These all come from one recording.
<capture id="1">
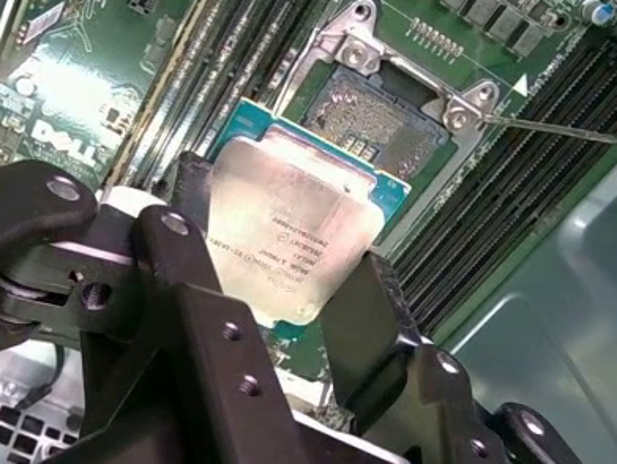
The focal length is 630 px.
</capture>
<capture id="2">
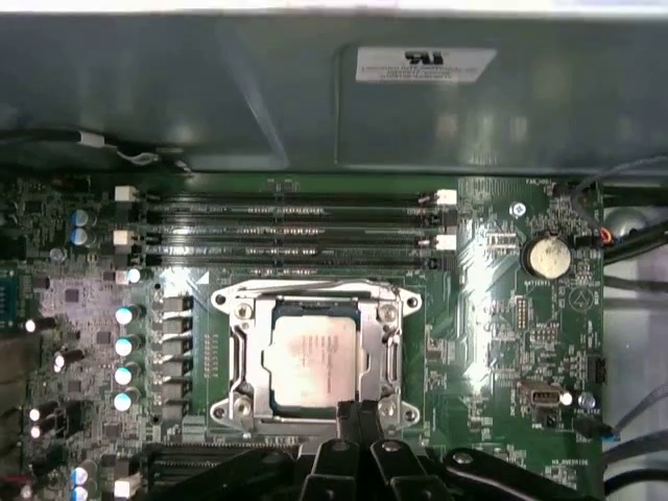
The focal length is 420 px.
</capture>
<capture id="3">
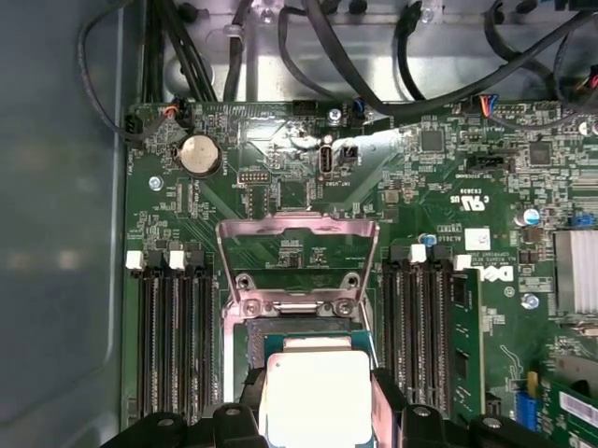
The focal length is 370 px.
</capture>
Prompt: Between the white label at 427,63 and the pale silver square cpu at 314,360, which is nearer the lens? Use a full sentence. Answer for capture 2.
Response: Looking at the pale silver square cpu at 314,360 and the white label at 427,63, the camera sits closer to the white label.

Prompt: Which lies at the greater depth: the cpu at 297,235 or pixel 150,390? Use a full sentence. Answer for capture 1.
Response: In terms of distance to the camera, between the cpu at 297,235 and pixel 150,390 the larger belongs to the cpu at 297,235.

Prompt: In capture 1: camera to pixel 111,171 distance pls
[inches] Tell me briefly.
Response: The z-distance from the camera to pixel 111,171 is 9.7 inches.

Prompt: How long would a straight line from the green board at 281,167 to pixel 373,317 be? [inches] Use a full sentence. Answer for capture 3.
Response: From the green board at 281,167 to pixel 373,317 it is 3.6 inches.

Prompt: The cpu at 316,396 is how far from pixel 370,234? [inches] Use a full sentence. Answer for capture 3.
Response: distance from pixel 370,234 to the cpu at 316,396 is roughly 3.3 inches

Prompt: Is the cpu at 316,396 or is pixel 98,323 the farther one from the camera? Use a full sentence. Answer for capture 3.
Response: Of the cpu at 316,396 and pixel 98,323, the one farther from the camera is pixel 98,323.

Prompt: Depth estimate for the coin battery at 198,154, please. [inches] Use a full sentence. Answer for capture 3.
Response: The camera sees the coin battery at 198,154 at a depth of 7.5 inches.

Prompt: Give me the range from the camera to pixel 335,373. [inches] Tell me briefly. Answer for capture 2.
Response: Pixel 335,373 lies at roughly 7.8 inches from the camera.

